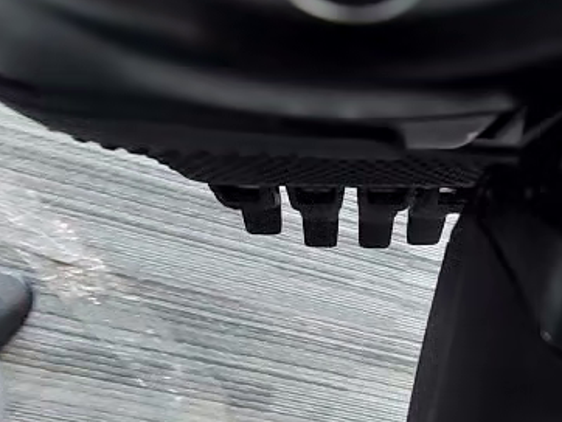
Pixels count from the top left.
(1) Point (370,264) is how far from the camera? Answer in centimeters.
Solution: 58.1 cm.
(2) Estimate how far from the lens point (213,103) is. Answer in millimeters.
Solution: The camera is 54 mm from point (213,103).
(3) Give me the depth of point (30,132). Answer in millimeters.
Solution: 617 mm.
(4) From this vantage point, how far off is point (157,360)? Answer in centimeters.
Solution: Roughly 56.3 cm.
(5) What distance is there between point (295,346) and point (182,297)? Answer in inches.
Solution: Somewhere around 5.9 in.
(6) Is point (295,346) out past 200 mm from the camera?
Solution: yep
